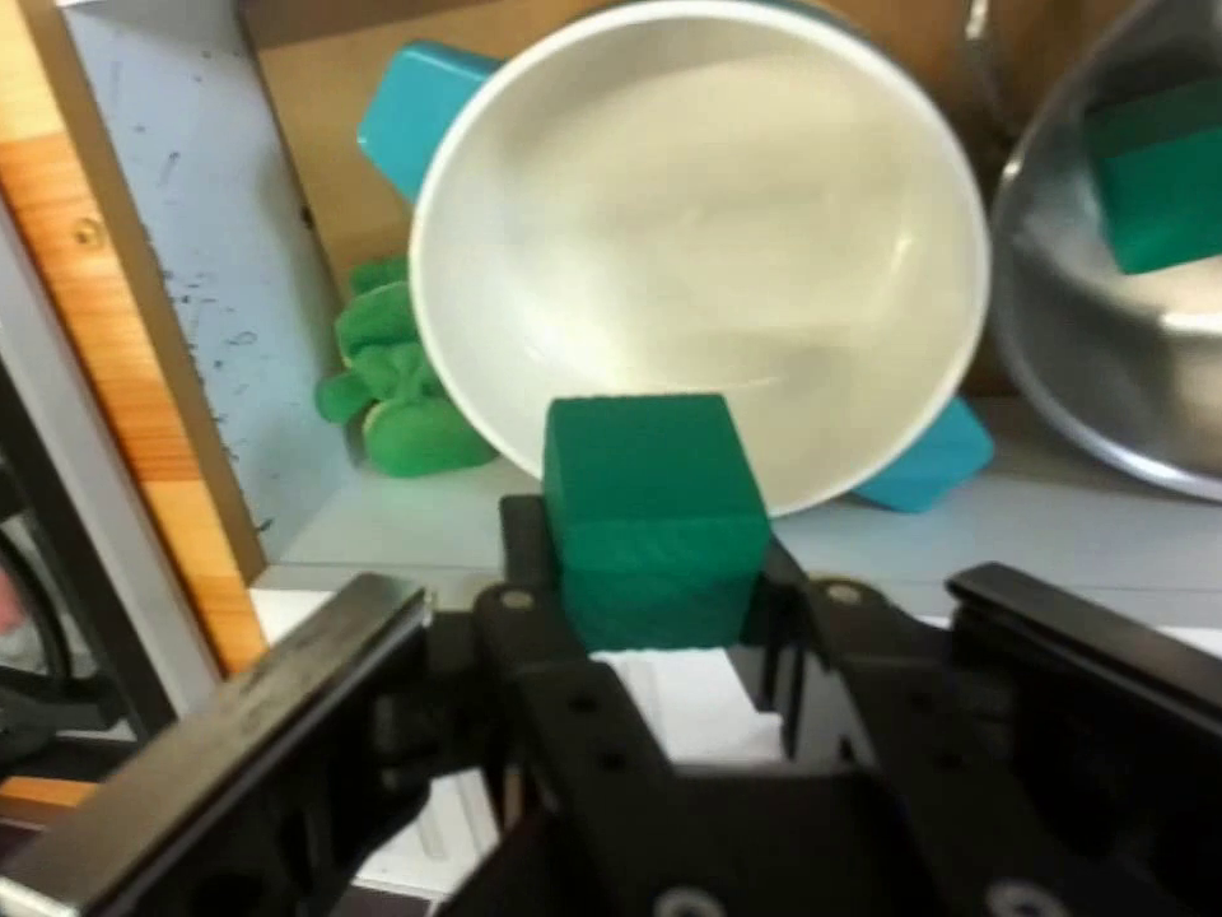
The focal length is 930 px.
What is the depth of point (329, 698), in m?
0.11
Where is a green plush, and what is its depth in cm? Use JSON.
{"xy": [413, 394], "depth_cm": 29.0}
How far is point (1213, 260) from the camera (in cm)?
21.0
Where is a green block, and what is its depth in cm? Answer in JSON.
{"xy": [656, 496], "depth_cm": 14.5}
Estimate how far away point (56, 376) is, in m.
0.23
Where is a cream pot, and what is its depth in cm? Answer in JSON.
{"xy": [700, 229], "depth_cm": 25.2}
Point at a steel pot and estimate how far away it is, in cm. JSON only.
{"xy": [1057, 358], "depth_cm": 20.2}
